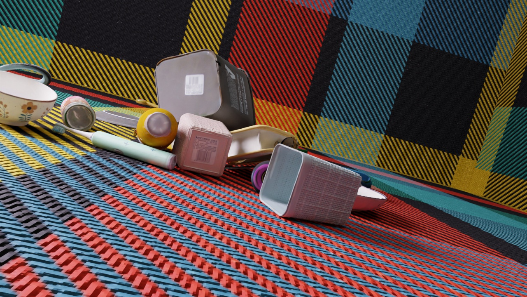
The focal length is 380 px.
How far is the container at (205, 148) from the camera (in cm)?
67.8
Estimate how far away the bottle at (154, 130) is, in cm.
65.7
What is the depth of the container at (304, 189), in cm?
54.7
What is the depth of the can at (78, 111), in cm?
75.4
